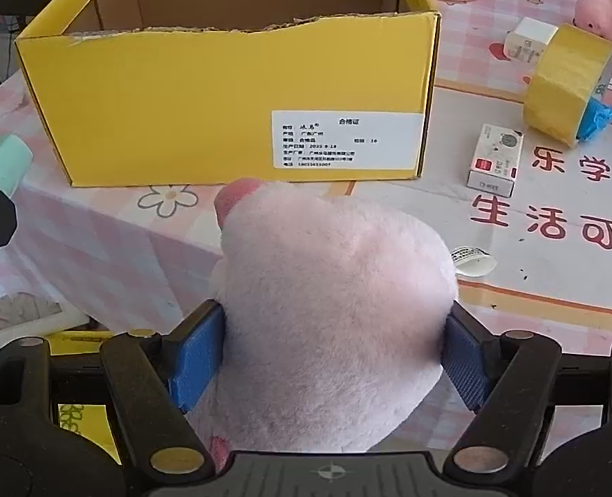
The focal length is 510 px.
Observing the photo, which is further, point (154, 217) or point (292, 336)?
point (154, 217)

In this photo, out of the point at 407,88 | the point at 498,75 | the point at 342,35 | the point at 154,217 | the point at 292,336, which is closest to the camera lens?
the point at 292,336

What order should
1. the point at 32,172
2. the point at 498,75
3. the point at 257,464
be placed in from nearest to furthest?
the point at 257,464 < the point at 32,172 < the point at 498,75

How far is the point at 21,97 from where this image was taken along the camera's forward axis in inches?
16.56

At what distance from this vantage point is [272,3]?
444 mm

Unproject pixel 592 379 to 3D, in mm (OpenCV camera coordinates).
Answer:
(52, 26, 83)

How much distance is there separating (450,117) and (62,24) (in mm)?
288

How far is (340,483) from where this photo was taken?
5.6 centimetres

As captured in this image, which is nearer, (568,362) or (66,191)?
(568,362)

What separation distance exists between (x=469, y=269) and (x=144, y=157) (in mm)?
210

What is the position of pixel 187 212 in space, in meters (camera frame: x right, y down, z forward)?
(-0.075, -0.022, 0.320)

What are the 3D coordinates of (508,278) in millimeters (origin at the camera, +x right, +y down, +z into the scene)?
(114, 19, 278)

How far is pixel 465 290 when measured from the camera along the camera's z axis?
0.27m

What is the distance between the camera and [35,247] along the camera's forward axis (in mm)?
417

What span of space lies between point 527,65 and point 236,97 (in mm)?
290

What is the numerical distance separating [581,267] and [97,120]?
30.5 cm

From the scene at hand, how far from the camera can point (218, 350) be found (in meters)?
0.12

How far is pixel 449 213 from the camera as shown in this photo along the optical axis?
1.017ft

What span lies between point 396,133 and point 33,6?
59.7 cm

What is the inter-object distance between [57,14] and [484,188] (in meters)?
0.30

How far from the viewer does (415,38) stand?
248 millimetres

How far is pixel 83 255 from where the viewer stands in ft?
1.23
